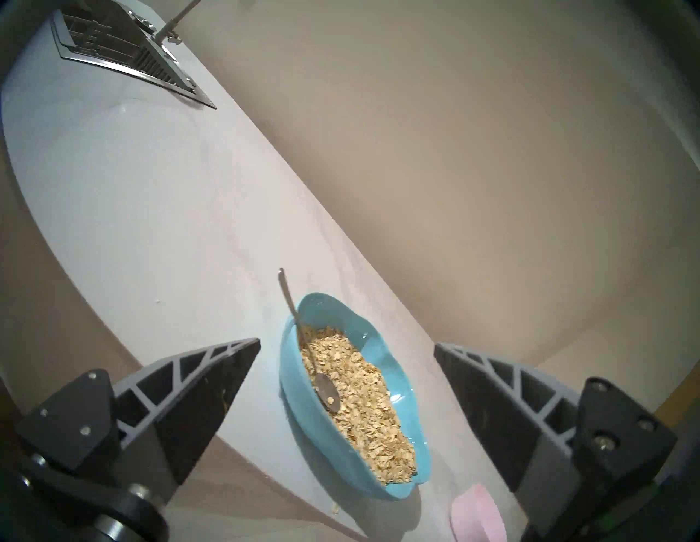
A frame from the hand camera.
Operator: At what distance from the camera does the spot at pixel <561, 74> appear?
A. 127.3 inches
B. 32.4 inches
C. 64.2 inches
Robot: B
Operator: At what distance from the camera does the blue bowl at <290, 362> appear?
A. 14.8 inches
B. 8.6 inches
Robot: B
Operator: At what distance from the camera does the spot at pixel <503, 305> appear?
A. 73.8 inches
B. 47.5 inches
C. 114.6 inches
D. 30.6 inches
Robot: B
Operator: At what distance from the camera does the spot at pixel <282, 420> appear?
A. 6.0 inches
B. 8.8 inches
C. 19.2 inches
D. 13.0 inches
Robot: B
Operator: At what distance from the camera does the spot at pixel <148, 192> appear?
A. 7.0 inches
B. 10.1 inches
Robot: B
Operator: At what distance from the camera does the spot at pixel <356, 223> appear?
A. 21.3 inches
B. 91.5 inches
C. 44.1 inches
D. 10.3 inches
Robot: C
